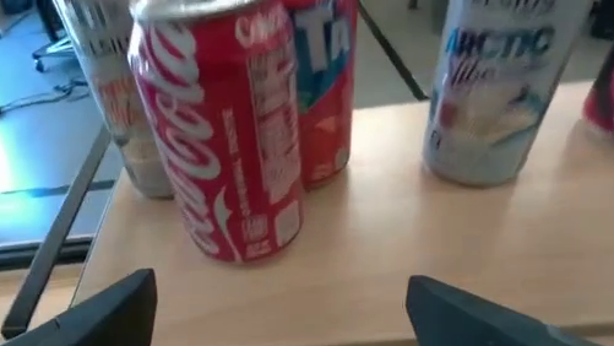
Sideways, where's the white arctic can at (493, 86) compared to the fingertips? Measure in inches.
Right: 4.1 in
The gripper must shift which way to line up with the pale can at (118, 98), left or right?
Left
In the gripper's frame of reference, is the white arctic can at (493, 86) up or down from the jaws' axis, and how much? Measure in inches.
Up: 2.0 in
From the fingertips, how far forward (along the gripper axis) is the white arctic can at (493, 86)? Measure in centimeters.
10.4 cm
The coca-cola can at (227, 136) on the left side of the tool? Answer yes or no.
Yes
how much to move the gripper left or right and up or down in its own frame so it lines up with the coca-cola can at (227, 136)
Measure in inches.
Left: 0.8 in and up: 1.3 in
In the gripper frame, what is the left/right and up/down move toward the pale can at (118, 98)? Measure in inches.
Left: 3.2 in and up: 1.7 in
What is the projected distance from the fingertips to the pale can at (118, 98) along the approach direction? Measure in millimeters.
123 mm
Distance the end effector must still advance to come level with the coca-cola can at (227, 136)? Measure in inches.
2.3 in
